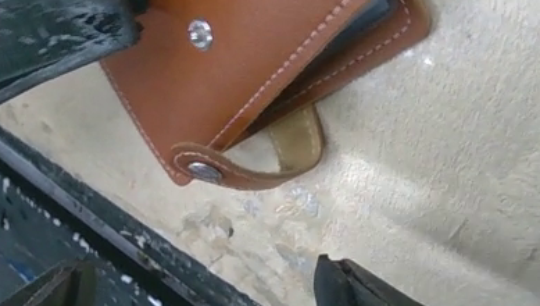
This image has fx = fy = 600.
Q1. Tell me the distance from the camera to point (422, 138). [centimetres] A rough figure will do. Spell it out.
A1. sixteen centimetres

Q2. Point (487, 132) — depth in centimetres? A rough figure will do. Spell it out.
A2. fifteen centimetres

Q3. How far is point (500, 98) from where the picture was taken in centimetres? A rough figure will do. Spell it out.
A3. fourteen centimetres

Q4. If I'm looking through this camera, how far away is point (389, 91) in centimetres? A rough figure will do. Spell it out.
A4. sixteen centimetres

